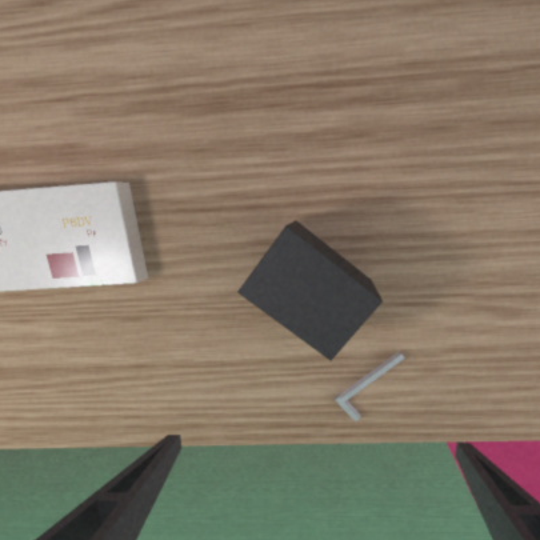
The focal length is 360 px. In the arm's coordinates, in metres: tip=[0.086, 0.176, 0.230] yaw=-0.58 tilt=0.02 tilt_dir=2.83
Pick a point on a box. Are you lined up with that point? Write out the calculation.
Box: at (311, 290)
Going straight down, the gripper lands at: (324, 310)
Gap right in the image: about -0.009 m
Gap up in the image: about 0.014 m
Image right, in the arm's axes = (cos(yaw), sin(yaw)) = (cos(-0.58), sin(-0.58)) = (0.836, -0.548)
Image up, in the arm's axes = (-sin(yaw), cos(yaw)) = (0.548, 0.836)
Move = gap right * image right + gap up * image up = -0.009 * (0.836, -0.548) + 0.014 * (0.548, 0.836) = (0.000, 0.017) m
New position = tip + move = (0.086, 0.176) + (0.000, 0.017) = (0.086, 0.193) m
Length of the move = sqrt(0.000^2 + 0.017^2) = 0.017 m
Lined up (within 0.02 m)? 0.017 < 0.02, so yes
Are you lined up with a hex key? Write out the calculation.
Hex key: at (363, 383)
Going straight down, the gripper lands at: (324, 310)
Gap right in the image: about 0.038 m
Gap up in the image: about -0.092 m
Image right, in the arm's axes = (cos(yaw), sin(yaw)) = (cos(-0.58), sin(-0.58)) = (0.836, -0.548)
Image up, in the arm's axes = (-sin(yaw), cos(yaw)) = (0.548, 0.836)
Move = gap right * image right + gap up * image up = 0.038 * (0.836, -0.548) + (-0.092) * (0.548, 0.836) = (-0.019, -0.098) m
New position = tip + move = (0.086, 0.176) + (-0.019, -0.098) = (0.067, 0.078) m
Length of the move = sqrt((-0.019)^2 + (-0.098)^2) = 0.100 m
Lined up (within 0.02 m)? 0.100 >= 0.02, so no
